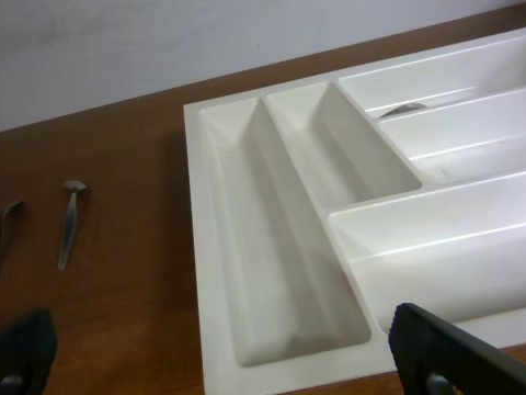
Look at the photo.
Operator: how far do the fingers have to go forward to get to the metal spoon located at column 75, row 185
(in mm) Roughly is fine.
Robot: 318 mm
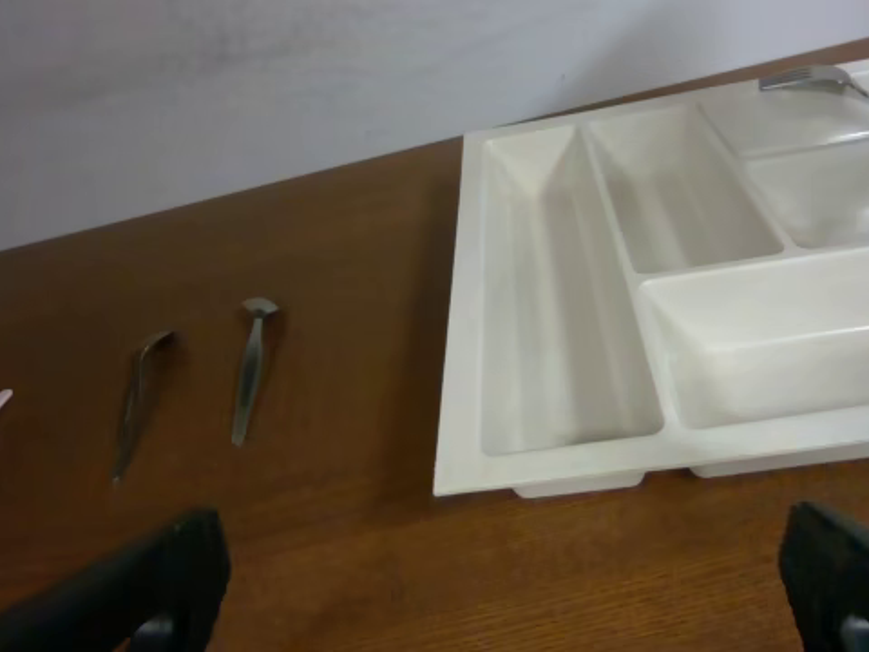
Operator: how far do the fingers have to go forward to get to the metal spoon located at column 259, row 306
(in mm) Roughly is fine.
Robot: 303 mm
